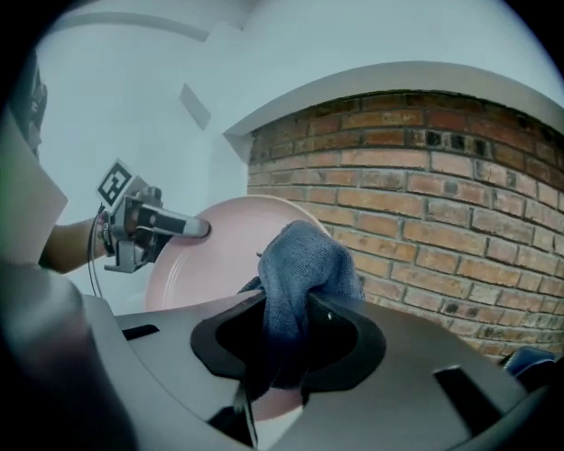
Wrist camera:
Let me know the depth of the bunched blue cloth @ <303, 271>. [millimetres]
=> ~97 mm
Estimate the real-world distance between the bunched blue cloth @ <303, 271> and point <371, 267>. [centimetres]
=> ~34.8 cm
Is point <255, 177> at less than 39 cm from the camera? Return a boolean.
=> false
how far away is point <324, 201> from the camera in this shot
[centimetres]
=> ~41.8 cm
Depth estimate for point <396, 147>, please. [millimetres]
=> ~254 mm
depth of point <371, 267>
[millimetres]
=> ~336 mm
